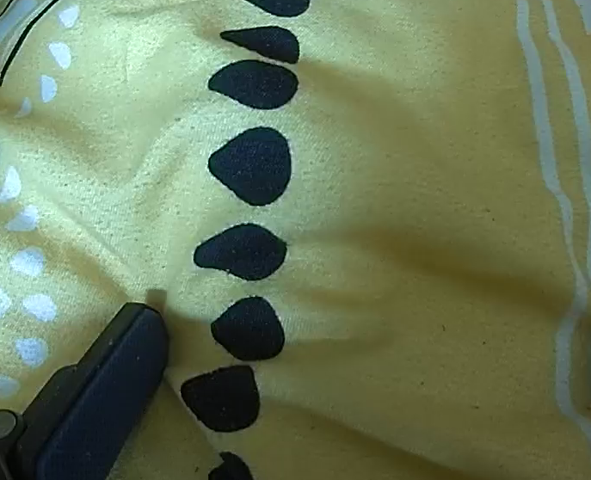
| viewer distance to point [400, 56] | 0.12 m. |
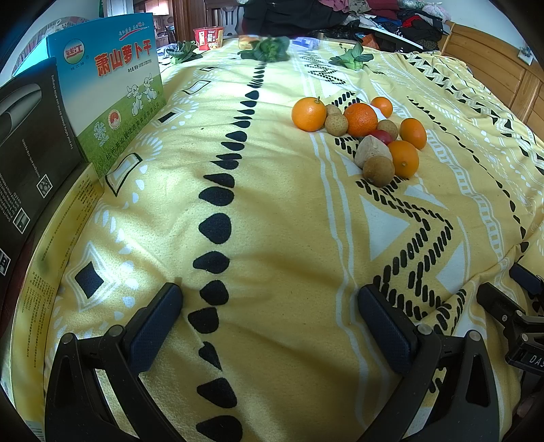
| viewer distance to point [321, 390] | 0.06 m. |
